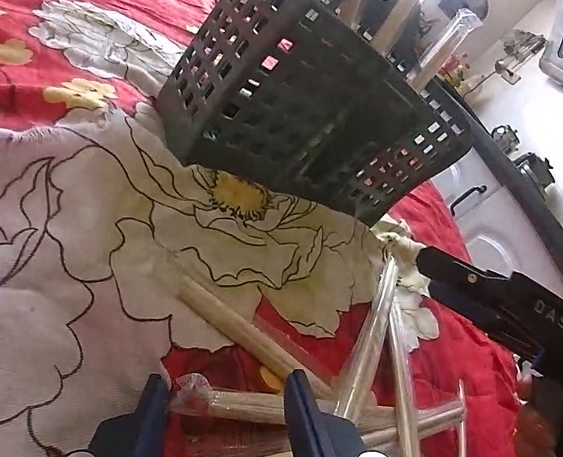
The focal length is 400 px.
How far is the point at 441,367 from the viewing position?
0.27m

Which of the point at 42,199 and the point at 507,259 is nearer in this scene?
the point at 42,199

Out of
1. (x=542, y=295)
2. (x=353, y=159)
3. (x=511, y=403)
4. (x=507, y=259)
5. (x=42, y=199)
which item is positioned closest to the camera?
(x=42, y=199)

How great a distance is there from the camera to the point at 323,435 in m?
0.08

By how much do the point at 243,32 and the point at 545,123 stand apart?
1.87 metres

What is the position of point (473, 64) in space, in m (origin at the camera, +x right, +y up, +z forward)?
(1.212, 1.050, 2.155)

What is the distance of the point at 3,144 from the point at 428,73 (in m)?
0.28

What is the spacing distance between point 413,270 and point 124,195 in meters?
0.25

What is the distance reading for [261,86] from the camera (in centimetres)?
17.4

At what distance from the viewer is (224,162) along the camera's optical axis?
201mm

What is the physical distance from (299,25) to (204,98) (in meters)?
0.06

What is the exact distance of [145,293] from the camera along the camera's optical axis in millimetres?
128

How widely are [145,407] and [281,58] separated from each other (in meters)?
0.14

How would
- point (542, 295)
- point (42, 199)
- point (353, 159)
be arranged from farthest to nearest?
1. point (353, 159)
2. point (542, 295)
3. point (42, 199)

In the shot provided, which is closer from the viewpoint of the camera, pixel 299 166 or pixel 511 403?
pixel 299 166

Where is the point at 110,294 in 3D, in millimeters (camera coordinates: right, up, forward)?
(-54, -20, 118)

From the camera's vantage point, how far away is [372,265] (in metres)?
0.27

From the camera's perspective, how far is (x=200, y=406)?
0.10 meters

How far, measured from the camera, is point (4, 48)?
156 millimetres

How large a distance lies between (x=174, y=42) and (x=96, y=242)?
21.4 centimetres

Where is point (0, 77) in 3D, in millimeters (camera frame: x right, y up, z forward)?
(-121, 75, 140)

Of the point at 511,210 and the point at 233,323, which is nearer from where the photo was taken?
the point at 233,323

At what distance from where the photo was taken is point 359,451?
8.1cm
